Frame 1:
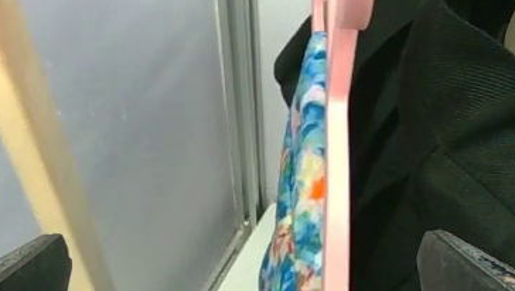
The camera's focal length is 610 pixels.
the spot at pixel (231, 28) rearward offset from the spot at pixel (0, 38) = 17 inches
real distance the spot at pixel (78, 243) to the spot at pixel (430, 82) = 6 inches
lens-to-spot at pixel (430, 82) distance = 7 inches
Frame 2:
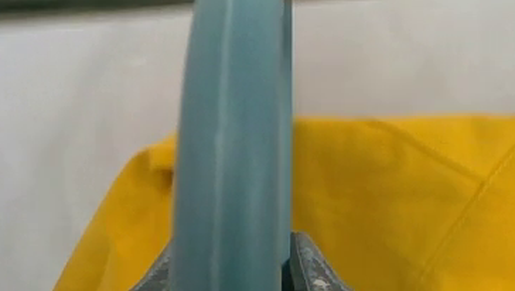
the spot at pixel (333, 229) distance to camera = 11 inches
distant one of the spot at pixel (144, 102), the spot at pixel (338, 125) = The spot at pixel (144, 102)
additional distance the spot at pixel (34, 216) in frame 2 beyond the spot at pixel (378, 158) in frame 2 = 10 inches
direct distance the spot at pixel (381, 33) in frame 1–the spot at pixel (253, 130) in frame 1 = 16 inches
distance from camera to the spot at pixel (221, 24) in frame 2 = 3 inches
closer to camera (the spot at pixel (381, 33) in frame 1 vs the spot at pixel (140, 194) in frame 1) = The spot at pixel (381, 33) in frame 1
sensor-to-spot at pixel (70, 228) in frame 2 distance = 20 inches
